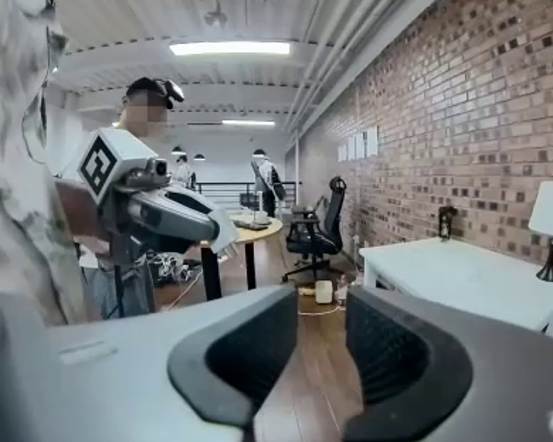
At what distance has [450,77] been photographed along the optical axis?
30.71 inches

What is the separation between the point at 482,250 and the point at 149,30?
381.9 cm

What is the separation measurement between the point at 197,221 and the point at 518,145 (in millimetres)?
1139

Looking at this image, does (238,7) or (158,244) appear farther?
(238,7)

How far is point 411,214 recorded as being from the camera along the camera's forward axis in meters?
1.35

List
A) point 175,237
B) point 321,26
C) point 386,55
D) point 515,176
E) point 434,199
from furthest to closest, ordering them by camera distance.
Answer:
1. point 321,26
2. point 386,55
3. point 434,199
4. point 515,176
5. point 175,237

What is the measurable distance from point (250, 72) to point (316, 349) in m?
3.88

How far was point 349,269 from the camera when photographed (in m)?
2.39

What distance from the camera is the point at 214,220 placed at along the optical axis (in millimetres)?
239

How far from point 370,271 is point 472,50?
126.3 centimetres

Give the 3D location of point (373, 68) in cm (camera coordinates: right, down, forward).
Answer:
(90.8, -148.6, 161.3)

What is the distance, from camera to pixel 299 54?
2.33 m

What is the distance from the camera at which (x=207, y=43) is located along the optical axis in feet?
5.10

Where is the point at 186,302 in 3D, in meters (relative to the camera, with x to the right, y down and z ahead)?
(-0.824, 0.745, 1.936)

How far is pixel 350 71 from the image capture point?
210.9 cm

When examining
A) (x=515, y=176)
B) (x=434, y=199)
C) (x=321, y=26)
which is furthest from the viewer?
(x=321, y=26)

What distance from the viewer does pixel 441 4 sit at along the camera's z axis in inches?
25.13

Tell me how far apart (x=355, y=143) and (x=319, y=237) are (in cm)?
118.0

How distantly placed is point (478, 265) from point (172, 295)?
91.78 inches

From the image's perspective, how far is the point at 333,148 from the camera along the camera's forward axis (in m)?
3.02

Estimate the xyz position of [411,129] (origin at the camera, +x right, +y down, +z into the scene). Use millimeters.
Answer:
(949, -634, 1224)

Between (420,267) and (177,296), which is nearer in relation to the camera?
(420,267)

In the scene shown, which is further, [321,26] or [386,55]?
[321,26]
